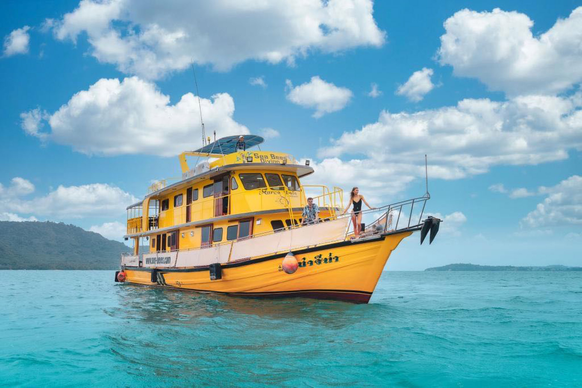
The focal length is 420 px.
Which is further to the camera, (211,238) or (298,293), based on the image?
(211,238)

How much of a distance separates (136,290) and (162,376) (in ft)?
52.7

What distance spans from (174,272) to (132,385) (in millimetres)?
11824

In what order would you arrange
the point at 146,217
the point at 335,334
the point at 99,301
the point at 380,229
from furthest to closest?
the point at 146,217 > the point at 99,301 > the point at 380,229 > the point at 335,334

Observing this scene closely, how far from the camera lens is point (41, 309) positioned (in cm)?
1566

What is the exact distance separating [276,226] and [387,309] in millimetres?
4651

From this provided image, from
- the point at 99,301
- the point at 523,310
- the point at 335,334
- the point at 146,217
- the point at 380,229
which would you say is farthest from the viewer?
the point at 146,217

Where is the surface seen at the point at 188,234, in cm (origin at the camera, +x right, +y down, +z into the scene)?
(-448, 177, 1841)

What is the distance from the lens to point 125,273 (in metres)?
23.8

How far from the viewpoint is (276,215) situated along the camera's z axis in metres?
15.0

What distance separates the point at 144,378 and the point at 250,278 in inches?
299

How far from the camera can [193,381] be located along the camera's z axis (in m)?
6.14

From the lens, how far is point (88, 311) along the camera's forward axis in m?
14.4

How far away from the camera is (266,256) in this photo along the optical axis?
1333 cm

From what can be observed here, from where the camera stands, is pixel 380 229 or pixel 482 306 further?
pixel 482 306

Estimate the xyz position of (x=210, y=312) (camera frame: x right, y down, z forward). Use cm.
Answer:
(-232, 341, 1212)

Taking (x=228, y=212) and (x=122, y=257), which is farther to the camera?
(x=122, y=257)

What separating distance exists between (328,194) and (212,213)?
16.2ft

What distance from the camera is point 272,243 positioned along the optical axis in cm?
1344

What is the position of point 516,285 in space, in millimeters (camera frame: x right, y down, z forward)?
(18515, 7509, 34594)

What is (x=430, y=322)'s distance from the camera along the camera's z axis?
1120cm

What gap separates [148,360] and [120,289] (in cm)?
1781

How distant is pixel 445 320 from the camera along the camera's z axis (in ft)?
37.9
